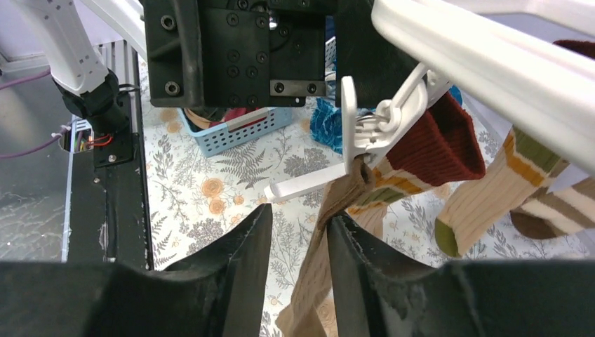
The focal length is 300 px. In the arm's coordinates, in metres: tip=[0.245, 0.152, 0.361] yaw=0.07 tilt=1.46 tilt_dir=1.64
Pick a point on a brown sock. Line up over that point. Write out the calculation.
Brown sock: pixel (360, 182)
Where the gripper would land: (294, 316)
Error right in the picture ≈ 0.023 m
Error up in the picture ≈ -0.007 m, ignoring height (the point only appears above the landing spot because of the viewpoint)
Picture right, in the arm's axes = (cos(yaw), sin(yaw)) = (cos(0.07), sin(0.07)) = (0.998, 0.070)
Picture up, in the arm's axes = (-sin(yaw), cos(yaw)) = (-0.070, 0.998)
Move = error right * picture right + error up * picture up = 0.023 * (0.998, 0.070) + (-0.007) * (-0.070, 0.998) = (0.023, -0.005) m
Goal = tip + move = (0.245, 0.152) + (0.023, -0.005) = (0.268, 0.147) m
Length of the move = sqrt(0.023^2 + (-0.005)^2) = 0.024 m
Lined up before moving (within 0.02 m)? 0.024 >= 0.02, so no
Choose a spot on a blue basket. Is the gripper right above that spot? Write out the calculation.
Blue basket: pixel (230, 133)
Where the gripper would land: (294, 316)
Error right in the picture ≈ -0.125 m
Error up in the picture ≈ 0.305 m
Picture right, in the arm's axes = (cos(yaw), sin(yaw)) = (cos(0.07), sin(0.07)) = (0.998, 0.070)
Picture up, in the arm's axes = (-sin(yaw), cos(yaw)) = (-0.070, 0.998)
Move = error right * picture right + error up * picture up = -0.125 * (0.998, 0.070) + 0.305 * (-0.070, 0.998) = (-0.146, 0.296) m
Goal = tip + move = (0.245, 0.152) + (-0.146, 0.296) = (0.099, 0.448) m
Length of the move = sqrt((-0.146)^2 + 0.296^2) = 0.330 m
Lined up (within 0.02 m)? 0.330 >= 0.02, so no
